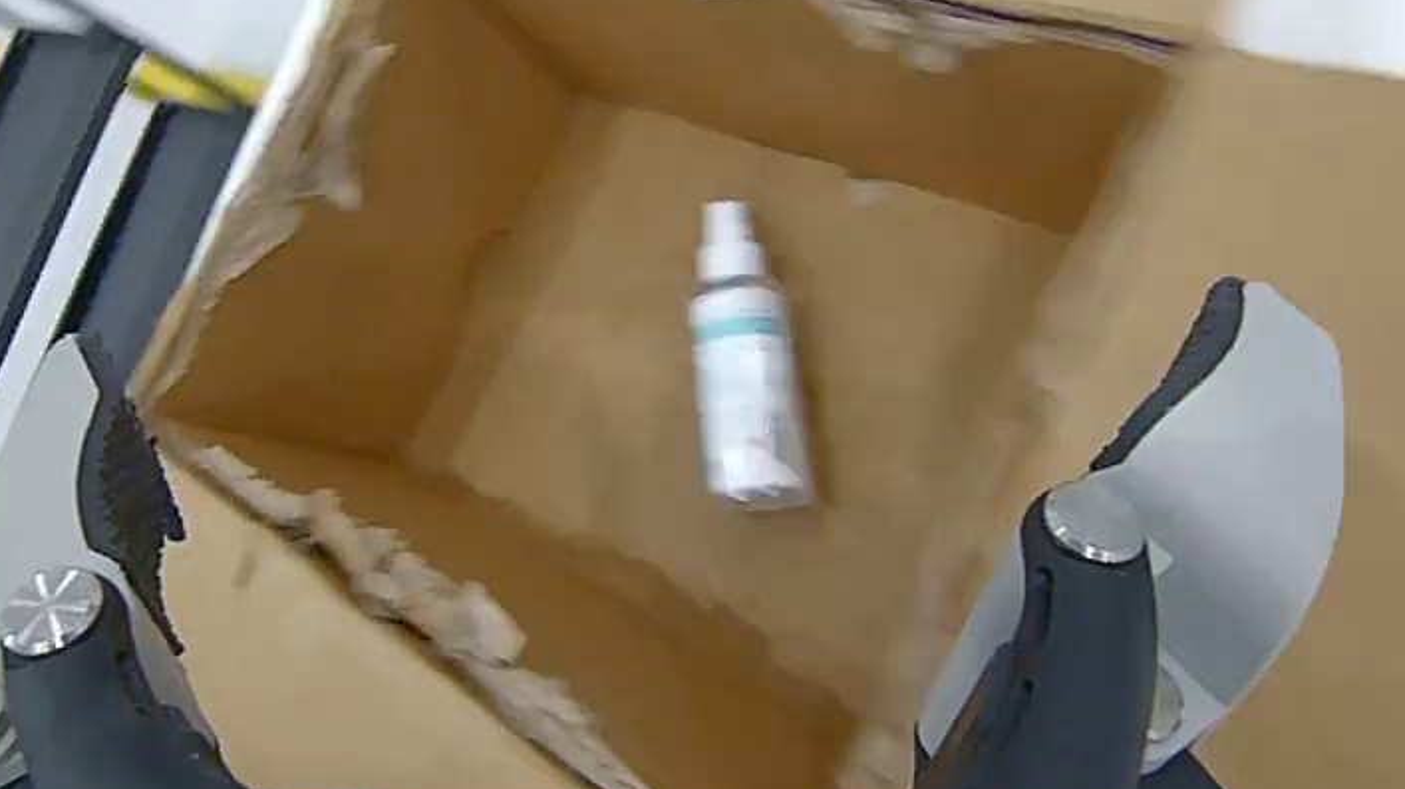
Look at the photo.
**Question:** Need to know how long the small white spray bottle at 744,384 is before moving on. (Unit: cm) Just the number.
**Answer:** 12.8

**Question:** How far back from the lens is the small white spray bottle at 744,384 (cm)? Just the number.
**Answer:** 37.6

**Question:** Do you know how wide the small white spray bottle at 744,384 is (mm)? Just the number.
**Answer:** 41

